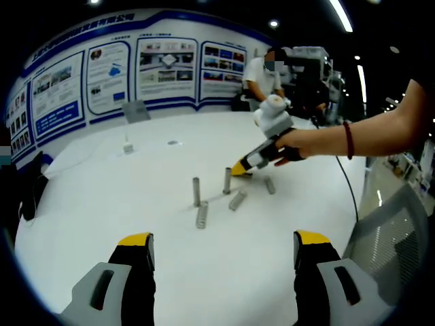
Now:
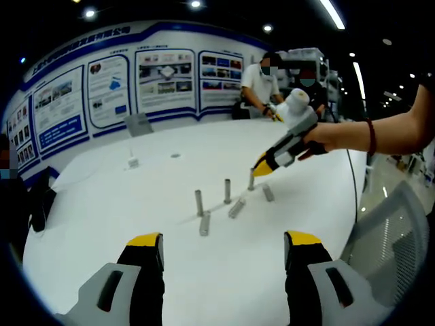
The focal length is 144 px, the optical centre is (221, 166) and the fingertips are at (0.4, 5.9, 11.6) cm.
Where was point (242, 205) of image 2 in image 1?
[243, 197]
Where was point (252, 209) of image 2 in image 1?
[253, 201]
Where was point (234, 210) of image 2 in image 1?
[234, 202]
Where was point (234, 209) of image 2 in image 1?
[234, 200]
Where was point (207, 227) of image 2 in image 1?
[204, 219]
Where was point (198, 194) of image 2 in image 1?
[196, 182]
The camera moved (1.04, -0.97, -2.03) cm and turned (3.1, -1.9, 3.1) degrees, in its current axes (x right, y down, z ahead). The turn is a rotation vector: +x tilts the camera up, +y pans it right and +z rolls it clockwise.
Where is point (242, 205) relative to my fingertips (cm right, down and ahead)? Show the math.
Same point in image 1: (243, 197)
Lens distortion: small
Corrected for the turn = (243, 197) rotated by (-3.1, 1.9, -3.1) degrees = (250, 204)
Disparity in x = 250 - 242 = 8 px, too small to triangulate
Estimated depth: about 29.8 cm
Right of the camera: about 4.7 cm
Down from the camera: about 8.3 cm
Offset = (right, down, depth) - fingertips = (4.7, 8.3, 29.8) - (0.4, 5.9, 11.6) = (4.3, 2.4, 18.2) cm
Between the fingers? no
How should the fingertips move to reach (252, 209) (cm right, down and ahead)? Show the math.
Same point in image 1: (253, 201)
Lens distortion: small
Corrected for the turn = (253, 201) rotated by (-3.1, 1.9, -3.1) degrees = (261, 208)
Disparity in x = 261 - 252 = 9 px, too small to triangulate
Estimated depth: about 29.3 cm
Right of the camera: about 6.7 cm
Down from the camera: about 9.2 cm
Offset = (right, down, depth) - fingertips = (6.7, 9.2, 29.3) - (0.4, 5.9, 11.6) = (6.3, 3.3, 17.7) cm
Between the fingers? no
